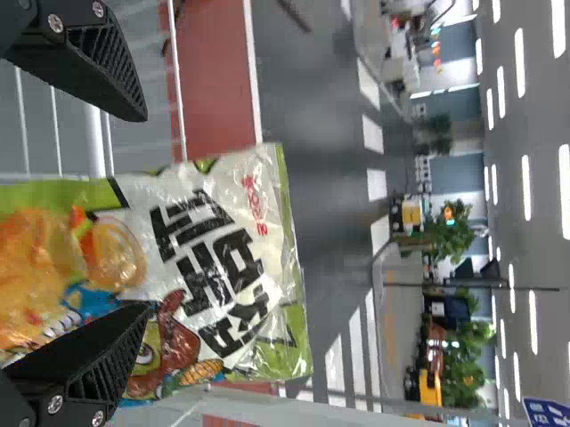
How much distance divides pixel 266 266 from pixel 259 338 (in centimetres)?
4.8

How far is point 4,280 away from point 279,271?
15.3 centimetres

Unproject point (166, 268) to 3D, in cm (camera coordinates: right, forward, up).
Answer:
(-7.3, 21.1, -3.4)

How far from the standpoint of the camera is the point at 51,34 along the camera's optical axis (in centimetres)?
9.8

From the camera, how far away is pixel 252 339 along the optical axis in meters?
0.227

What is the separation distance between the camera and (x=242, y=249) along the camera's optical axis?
0.738 ft

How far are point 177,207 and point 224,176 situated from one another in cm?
3.7

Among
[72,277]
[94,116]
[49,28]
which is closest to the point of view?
[49,28]

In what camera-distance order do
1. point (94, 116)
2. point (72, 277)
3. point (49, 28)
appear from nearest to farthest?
1. point (49, 28)
2. point (72, 277)
3. point (94, 116)

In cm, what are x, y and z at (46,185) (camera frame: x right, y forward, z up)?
(-14.4, 20.6, 1.5)

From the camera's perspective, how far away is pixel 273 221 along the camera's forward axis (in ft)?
0.775

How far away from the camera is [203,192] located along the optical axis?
0.749 feet

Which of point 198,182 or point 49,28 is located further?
point 198,182

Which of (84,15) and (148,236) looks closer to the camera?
(84,15)

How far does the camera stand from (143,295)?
0.207m

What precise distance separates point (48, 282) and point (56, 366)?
0.114m

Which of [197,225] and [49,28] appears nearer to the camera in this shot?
[49,28]

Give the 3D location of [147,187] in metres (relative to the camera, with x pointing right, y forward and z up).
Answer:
(-0.089, 0.219, 0.015)

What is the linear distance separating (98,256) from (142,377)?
0.081m

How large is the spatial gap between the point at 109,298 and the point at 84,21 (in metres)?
0.150

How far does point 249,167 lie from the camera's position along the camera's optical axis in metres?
0.243

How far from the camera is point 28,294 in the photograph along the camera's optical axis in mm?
188

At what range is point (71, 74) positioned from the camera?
116 mm
